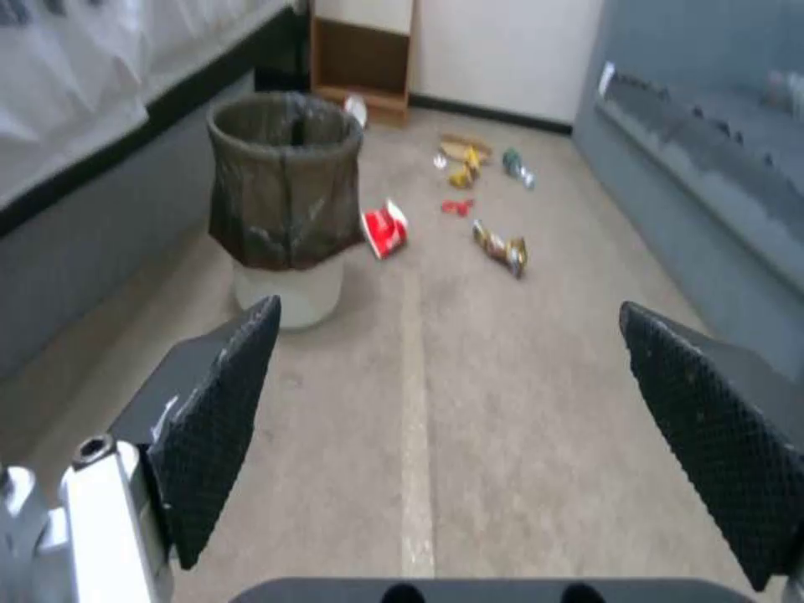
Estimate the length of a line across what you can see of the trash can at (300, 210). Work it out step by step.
Real span ~ 24.0 cm
Edges: (210, 210), (358, 210)
Apparent span = 358 - 210 = 148 px
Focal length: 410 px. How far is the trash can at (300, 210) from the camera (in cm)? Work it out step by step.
Distance = focal length * real span / apparent span = 410 * 24.0 / 148 = 66.5 cm
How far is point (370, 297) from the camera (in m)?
0.842
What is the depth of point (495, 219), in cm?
119.3
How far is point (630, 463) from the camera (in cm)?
63.3
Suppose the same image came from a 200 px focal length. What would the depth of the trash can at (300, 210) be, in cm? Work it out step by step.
Distance = focal length * real span / apparent span = 200 * 24.0 / 148 = 32.4 cm
